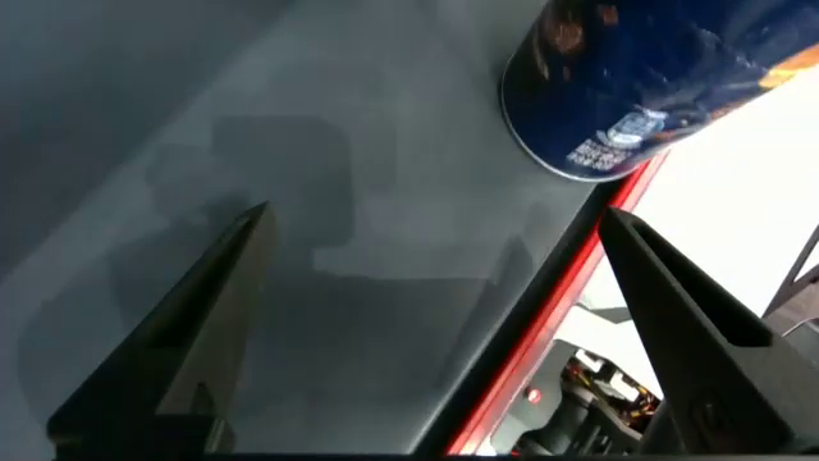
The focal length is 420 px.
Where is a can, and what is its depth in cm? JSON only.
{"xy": [630, 69], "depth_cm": 10.5}
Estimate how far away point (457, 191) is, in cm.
16.1
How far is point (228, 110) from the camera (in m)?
0.161
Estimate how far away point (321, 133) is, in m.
0.162
